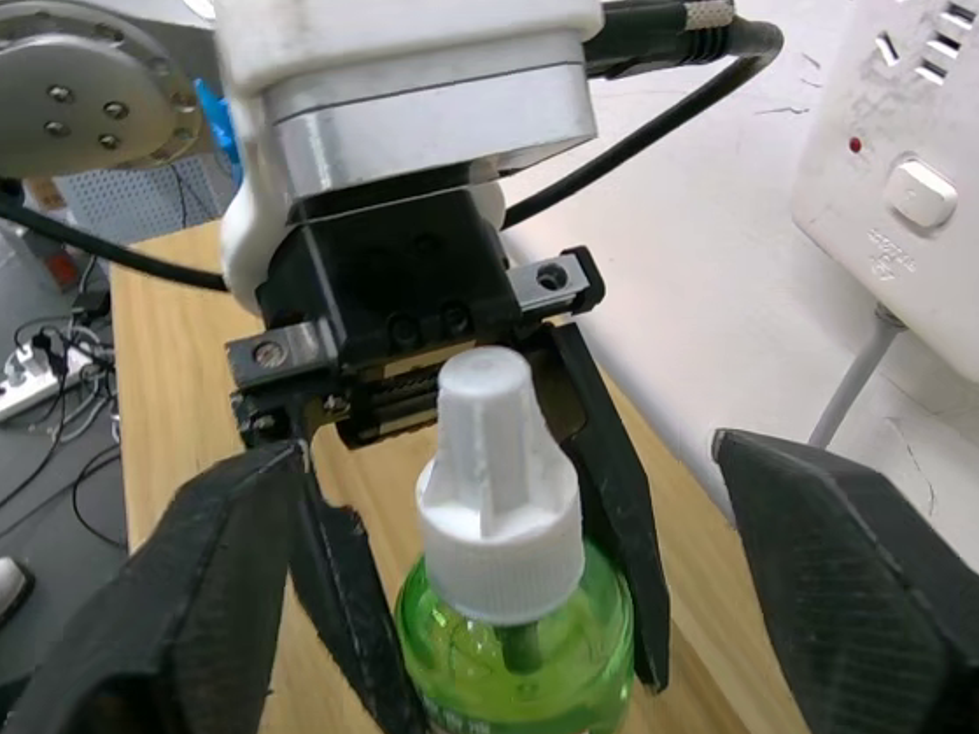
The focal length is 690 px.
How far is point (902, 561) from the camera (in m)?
0.065
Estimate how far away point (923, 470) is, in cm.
25.4
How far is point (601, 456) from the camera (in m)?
0.138
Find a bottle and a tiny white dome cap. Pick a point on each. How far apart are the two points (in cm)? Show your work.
Bottle: pixel (515, 612), depth ≈ 10.3 cm
Tiny white dome cap: pixel (496, 493), depth ≈ 9.7 cm
Gap in the image plane ≈ 1.9 cm
Depth gap = 10.3 − 9.7 = 0.6 cm
Total distance = √(gap in the image plane² + depth gap²) = √(1.9² + 0.6²) = 2.0 cm
